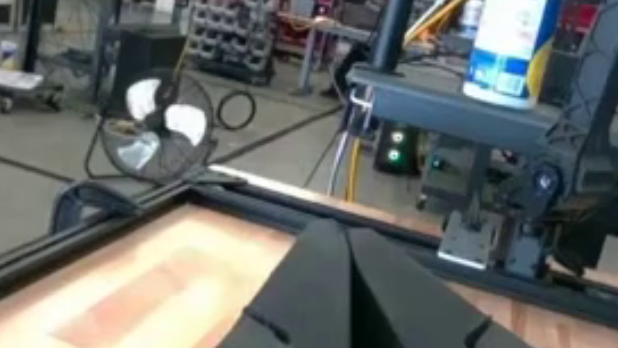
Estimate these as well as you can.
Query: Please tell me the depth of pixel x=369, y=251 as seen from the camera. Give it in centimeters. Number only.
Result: 9.6
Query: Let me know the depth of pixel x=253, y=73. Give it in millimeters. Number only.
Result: 4052
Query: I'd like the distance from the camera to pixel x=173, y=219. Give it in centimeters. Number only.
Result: 57.0
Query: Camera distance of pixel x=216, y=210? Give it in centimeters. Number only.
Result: 60.7
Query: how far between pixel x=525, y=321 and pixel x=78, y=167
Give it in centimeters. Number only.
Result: 236.8
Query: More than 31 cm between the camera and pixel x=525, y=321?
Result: yes
